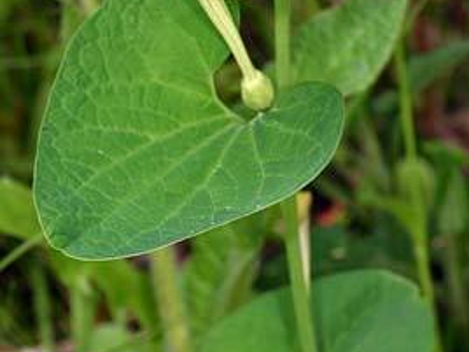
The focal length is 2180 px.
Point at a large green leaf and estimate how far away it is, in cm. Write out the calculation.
Pixel: (165, 130)
Endpoints: (39, 144), (340, 112)
Apparent size = sqrt((340 - 39)^2 + (144 - 112)^2) = 303 px
Physical size ≈ 4.8 cm
Depth = focal length * physical size / apparent size = 2180 * 4.8 / 303 = 34.5 cm
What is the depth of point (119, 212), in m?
0.335
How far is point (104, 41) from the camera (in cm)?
35.3
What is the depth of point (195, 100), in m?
0.354
